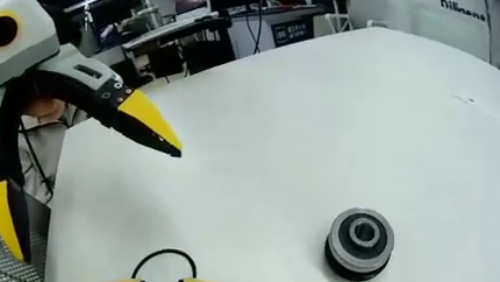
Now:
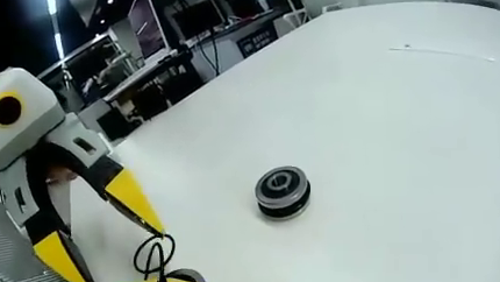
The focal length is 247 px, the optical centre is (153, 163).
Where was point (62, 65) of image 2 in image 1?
[85, 6]
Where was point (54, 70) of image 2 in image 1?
[76, 9]
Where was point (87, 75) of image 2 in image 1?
[109, 21]
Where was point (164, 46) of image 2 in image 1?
[205, 5]
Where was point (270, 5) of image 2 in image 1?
[314, 0]
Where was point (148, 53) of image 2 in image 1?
[182, 9]
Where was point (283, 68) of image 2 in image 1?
[338, 68]
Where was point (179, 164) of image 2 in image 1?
[209, 149]
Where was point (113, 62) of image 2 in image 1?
[138, 13]
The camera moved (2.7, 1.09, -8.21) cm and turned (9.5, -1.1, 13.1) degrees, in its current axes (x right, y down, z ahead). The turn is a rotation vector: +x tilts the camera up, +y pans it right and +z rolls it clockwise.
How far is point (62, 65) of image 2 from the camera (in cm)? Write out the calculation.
In image 1: (85, 6)
Lens distortion: too large to triangulate
Estimated depth ≈ 445.1 cm
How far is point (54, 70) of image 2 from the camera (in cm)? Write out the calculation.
In image 1: (76, 9)
Lens distortion: too large to triangulate
Estimated depth ≈ 445.1 cm
